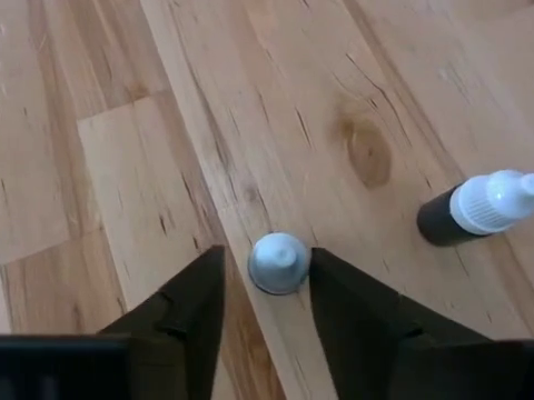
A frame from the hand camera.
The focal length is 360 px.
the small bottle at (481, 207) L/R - right
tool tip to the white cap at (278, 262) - 13 millimetres
